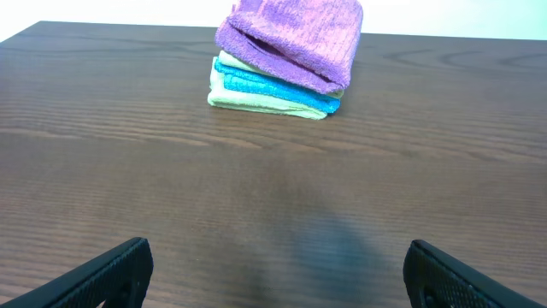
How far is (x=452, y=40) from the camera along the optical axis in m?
0.539

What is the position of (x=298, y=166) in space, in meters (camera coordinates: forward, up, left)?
(0.304, -0.013, -0.025)

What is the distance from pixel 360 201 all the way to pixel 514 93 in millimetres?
335

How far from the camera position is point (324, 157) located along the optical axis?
1.025 ft

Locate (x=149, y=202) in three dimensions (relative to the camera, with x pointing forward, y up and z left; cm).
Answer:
(26.8, -4.6, 12.2)

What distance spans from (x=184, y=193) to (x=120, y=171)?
0.081 m

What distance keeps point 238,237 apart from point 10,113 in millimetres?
364

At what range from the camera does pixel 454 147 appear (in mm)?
327

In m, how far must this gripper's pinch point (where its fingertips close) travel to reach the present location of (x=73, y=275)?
0.056

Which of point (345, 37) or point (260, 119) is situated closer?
point (345, 37)

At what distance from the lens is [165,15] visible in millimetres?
573

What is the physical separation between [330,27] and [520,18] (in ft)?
1.612

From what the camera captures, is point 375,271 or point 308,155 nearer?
point 375,271

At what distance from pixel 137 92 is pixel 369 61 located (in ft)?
1.234

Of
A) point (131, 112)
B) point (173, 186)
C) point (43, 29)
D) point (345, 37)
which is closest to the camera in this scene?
point (173, 186)

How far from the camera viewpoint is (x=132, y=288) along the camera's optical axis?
0.280 feet

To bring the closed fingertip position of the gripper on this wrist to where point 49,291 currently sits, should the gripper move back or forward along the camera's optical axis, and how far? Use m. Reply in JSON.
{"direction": "back", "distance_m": 0.035}

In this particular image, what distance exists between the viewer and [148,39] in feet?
1.728

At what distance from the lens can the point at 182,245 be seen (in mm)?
238

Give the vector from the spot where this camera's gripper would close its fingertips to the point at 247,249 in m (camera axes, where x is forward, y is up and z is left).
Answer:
(0.141, -0.047, 0.023)

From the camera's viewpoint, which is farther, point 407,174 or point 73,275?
point 407,174

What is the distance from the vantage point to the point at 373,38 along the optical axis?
0.539 metres

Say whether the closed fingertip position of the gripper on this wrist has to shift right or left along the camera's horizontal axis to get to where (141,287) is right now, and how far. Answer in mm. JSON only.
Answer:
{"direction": "left", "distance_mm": 43}

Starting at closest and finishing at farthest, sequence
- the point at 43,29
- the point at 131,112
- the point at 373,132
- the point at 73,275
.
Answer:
the point at 73,275
the point at 373,132
the point at 131,112
the point at 43,29

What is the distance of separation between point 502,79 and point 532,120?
0.107 meters

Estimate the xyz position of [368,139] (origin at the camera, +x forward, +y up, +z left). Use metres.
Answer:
(0.334, 0.018, -0.112)

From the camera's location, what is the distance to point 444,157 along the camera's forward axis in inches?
12.36
